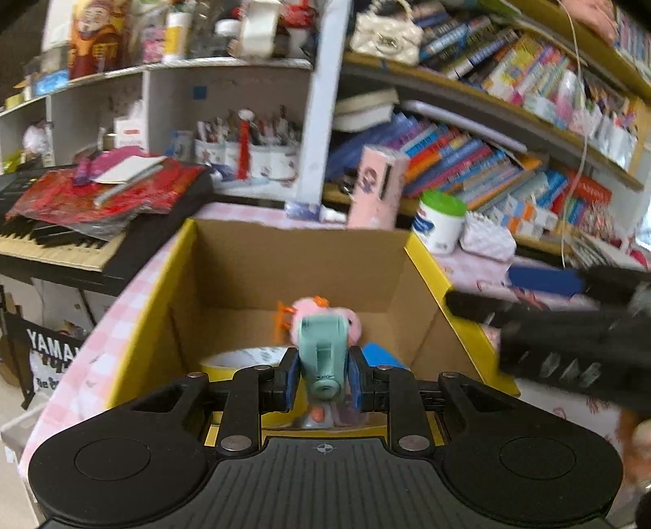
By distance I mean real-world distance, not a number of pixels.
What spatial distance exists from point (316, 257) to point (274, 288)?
0.195 ft

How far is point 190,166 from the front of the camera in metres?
0.553

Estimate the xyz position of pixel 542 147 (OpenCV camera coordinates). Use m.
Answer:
(0.575, -0.357, 0.602)

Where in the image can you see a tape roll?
[244, 358]

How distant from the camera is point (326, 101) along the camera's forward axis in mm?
472

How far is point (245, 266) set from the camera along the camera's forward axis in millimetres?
312

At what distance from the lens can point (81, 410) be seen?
0.641 ft

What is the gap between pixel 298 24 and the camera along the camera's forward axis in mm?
463

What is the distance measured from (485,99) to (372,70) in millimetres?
239

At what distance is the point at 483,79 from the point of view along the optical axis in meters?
0.486

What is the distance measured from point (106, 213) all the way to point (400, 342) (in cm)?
47.4

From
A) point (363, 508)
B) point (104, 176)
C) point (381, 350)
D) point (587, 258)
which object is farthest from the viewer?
point (587, 258)

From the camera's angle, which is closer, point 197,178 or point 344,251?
point 344,251

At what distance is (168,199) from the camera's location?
1.458 feet

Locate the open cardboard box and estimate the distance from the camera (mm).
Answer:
(293, 261), 317 mm

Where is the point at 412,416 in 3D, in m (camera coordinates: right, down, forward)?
(0.022, 0.034, 0.069)

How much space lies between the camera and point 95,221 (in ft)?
1.185

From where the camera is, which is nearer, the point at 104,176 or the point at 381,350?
the point at 381,350

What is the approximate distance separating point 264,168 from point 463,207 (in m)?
0.480

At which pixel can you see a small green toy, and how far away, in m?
(324, 362), 0.126 m
